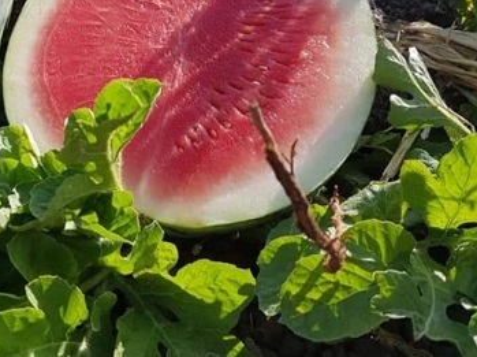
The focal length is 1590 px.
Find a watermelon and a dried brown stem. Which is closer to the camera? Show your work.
Watermelon: at (201, 51), depth ~ 113.9 cm
Dried brown stem: at (301, 199), depth ~ 78.9 cm
Comparison: 78.9 < 113.9
Closer: dried brown stem
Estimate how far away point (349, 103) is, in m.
1.090
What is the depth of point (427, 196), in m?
0.921
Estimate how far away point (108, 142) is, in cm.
88.7
